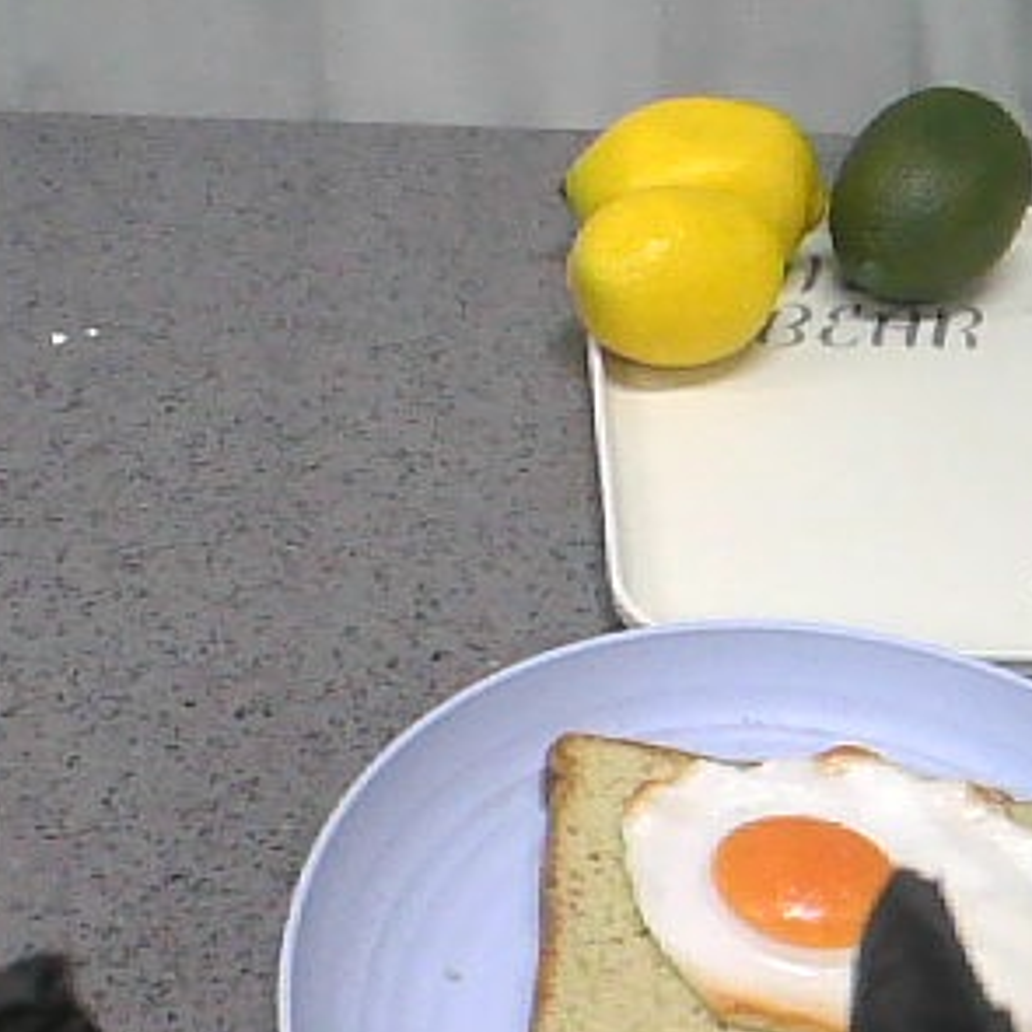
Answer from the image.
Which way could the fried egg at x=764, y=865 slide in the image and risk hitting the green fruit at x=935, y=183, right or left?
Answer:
right
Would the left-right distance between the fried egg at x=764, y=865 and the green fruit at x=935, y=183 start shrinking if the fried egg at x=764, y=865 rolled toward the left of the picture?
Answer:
no
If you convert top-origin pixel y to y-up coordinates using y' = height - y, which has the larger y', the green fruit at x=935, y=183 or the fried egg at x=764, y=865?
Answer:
the green fruit
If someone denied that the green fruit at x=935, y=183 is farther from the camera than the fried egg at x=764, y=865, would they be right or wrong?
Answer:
wrong
